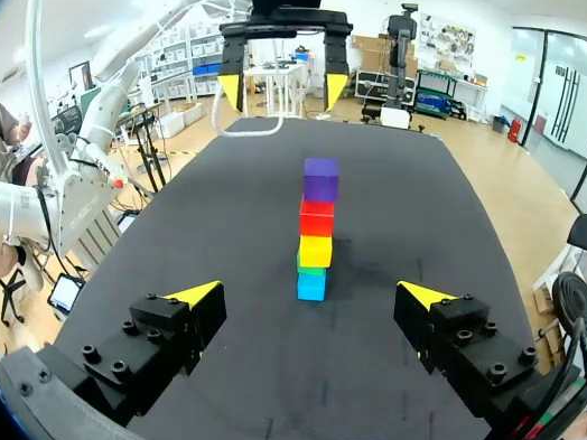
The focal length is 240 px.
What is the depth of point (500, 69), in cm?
290.8
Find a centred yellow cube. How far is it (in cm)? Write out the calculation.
Location: (315, 249)
Opposite edges: (299, 251), (331, 252)
Size in the image = sqrt((331 - 299)^2 + (252 - 251)^2) = 32 px
Actual size: about 3.2 cm
Distance from the camera = focal length * actual size / size in the image = 240 * 3.2 / 32 = 24.0 cm
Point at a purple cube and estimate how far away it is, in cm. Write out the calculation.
Location: (319, 170)
Opposite edges: (305, 179), (338, 180)
Size in the image = sqrt((338 - 305)^2 + (180 - 179)^2) = 33 px
Actual size: about 2.8 cm
Distance from the camera = focal length * actual size / size in the image = 240 * 2.8 / 33 = 20.4 cm
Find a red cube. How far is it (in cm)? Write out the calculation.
Location: (315, 215)
Opposite edges: (315, 235), (317, 201)
Size in the image = sqrt((317 - 315)^2 + (235 - 201)^2) = 34 px
Actual size: about 3.2 cm
Distance from the camera = focal length * actual size / size in the image = 240 * 3.2 / 34 = 22.6 cm
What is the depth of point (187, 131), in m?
2.58
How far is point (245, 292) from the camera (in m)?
0.27
